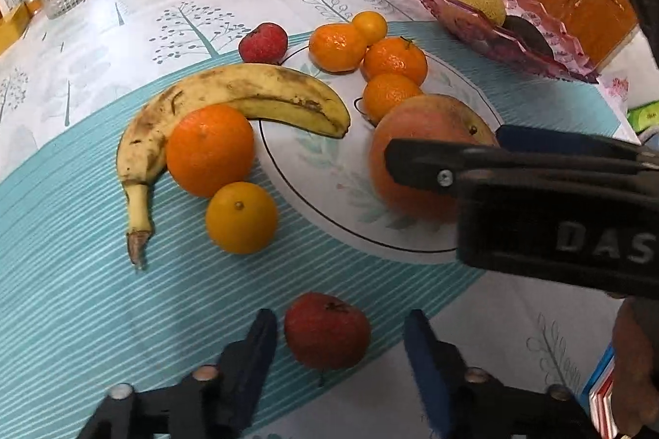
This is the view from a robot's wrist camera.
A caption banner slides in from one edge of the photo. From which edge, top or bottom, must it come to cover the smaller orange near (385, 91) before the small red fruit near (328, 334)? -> top
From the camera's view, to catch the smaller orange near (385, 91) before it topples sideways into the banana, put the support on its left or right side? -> left
